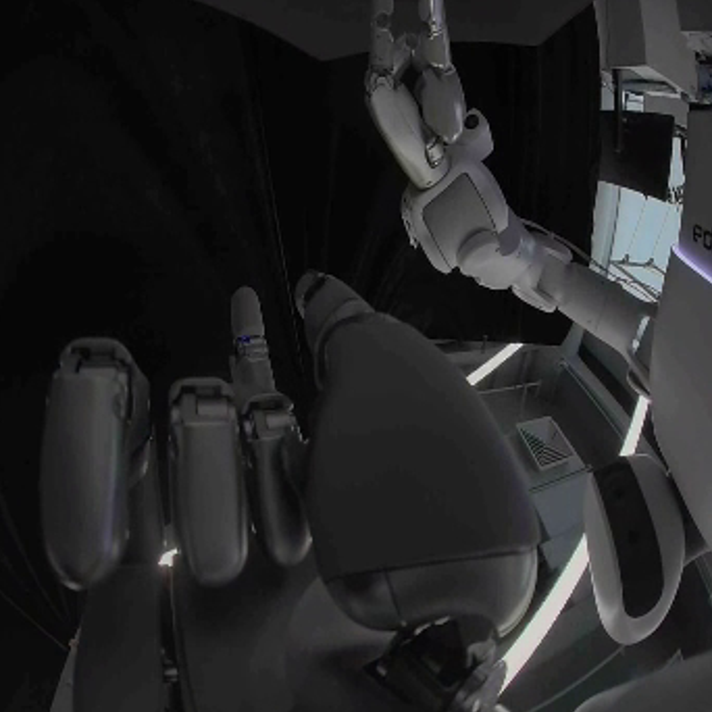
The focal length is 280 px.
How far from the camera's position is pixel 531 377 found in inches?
133.95

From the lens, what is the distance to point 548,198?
103.1 centimetres

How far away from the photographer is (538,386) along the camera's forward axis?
3.338 meters

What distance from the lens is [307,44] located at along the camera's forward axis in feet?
1.472

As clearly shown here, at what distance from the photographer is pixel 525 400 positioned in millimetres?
3262

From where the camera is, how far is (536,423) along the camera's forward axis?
9.300 ft
